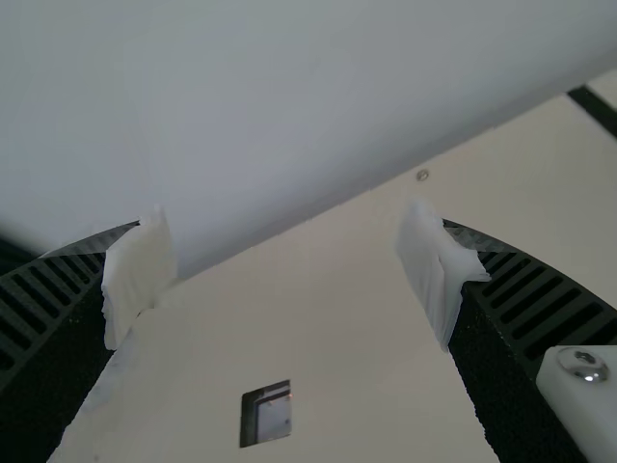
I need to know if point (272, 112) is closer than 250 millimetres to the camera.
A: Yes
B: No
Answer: B
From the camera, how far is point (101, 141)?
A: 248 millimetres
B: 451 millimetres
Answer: B
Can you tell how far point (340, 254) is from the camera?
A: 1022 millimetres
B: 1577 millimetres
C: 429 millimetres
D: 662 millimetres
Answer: C
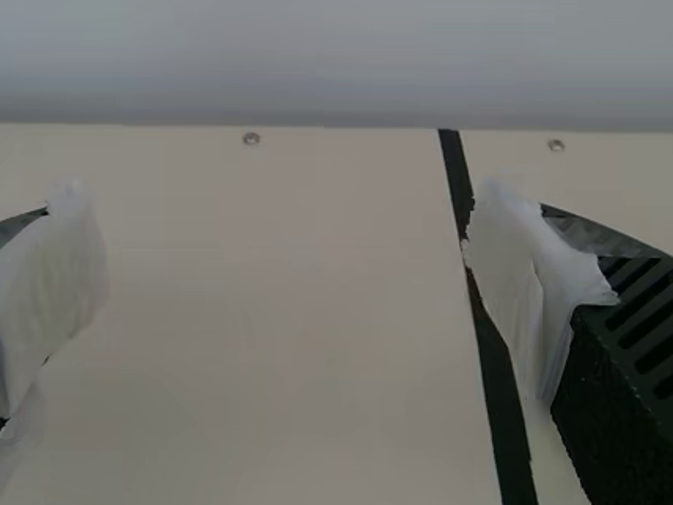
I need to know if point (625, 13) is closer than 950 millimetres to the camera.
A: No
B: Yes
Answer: B
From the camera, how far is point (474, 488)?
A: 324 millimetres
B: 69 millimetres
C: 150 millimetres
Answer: A
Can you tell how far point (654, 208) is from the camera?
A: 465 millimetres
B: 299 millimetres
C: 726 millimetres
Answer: A
